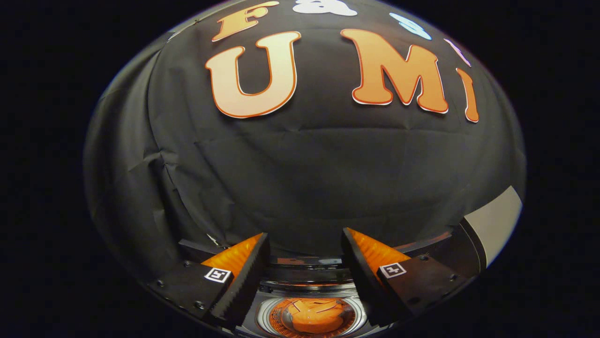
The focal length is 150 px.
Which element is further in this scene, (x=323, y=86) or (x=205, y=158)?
(x=205, y=158)

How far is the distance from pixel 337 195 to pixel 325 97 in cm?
34.2

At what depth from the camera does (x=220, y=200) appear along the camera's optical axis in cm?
54.8

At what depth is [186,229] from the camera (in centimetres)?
47.5

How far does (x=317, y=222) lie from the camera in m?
0.540

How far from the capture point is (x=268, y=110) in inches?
15.05

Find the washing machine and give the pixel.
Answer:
(264, 315)

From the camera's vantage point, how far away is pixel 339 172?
0.447m

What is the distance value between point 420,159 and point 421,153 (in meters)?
0.024

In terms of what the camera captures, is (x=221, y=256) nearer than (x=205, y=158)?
Yes

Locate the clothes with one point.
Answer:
(313,315)

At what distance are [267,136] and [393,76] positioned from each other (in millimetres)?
436

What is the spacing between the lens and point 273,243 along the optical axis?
632mm

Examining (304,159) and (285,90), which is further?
(304,159)

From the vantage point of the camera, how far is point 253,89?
356mm

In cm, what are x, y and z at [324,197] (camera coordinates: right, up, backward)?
(6.6, -10.4, -49.0)

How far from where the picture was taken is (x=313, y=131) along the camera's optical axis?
0.400 metres

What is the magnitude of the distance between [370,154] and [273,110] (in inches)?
12.21

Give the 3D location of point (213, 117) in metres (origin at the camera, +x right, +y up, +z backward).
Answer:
(-0.303, 0.203, -0.404)
